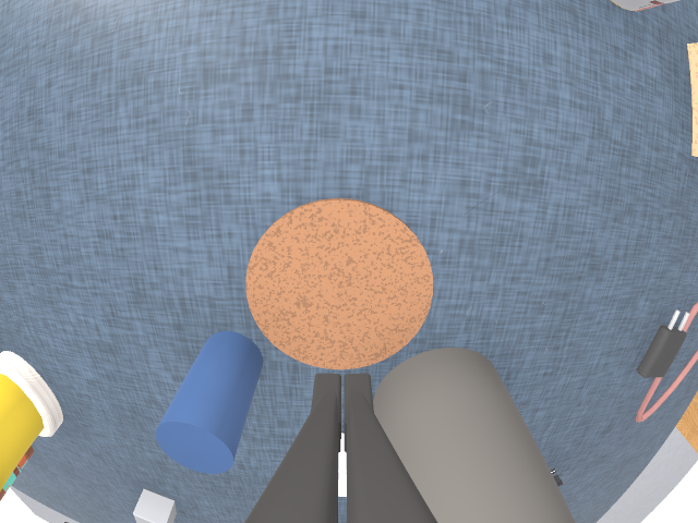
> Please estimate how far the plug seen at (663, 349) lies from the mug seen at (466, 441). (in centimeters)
20 cm
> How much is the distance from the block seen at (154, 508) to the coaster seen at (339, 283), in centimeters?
30 cm
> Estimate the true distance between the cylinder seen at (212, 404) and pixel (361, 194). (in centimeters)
11 cm
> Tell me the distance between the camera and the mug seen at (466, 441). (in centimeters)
12 cm
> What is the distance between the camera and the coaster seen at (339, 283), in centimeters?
16 cm
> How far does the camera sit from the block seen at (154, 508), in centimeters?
23 cm
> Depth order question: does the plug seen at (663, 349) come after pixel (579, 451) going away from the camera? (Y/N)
N
